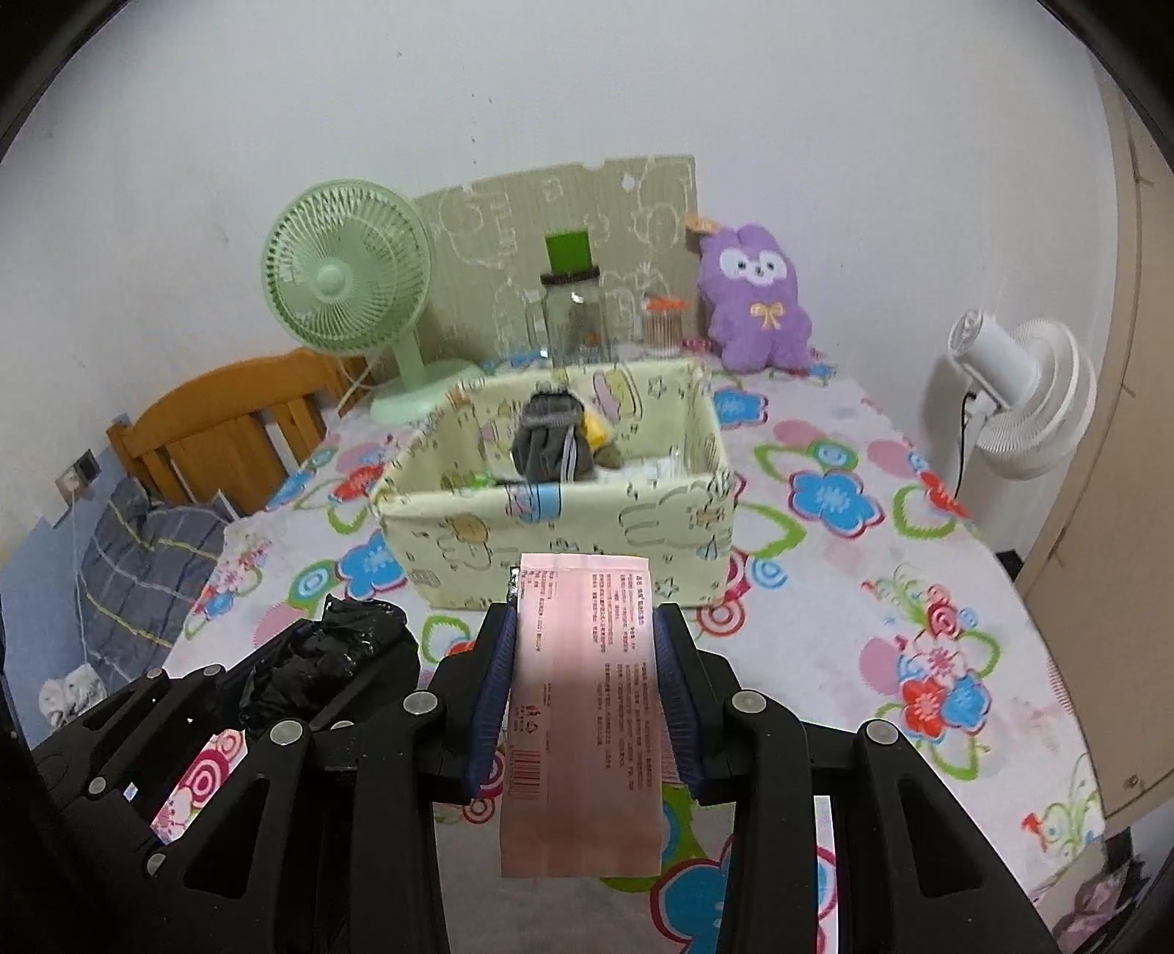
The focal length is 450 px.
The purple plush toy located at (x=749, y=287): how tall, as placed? I'd say 15.2 cm.
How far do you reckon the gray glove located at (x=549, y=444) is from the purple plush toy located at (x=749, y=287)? It comes to 37.5 cm.
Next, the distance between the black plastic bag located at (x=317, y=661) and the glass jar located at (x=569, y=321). Around 47.1 cm, point to point.
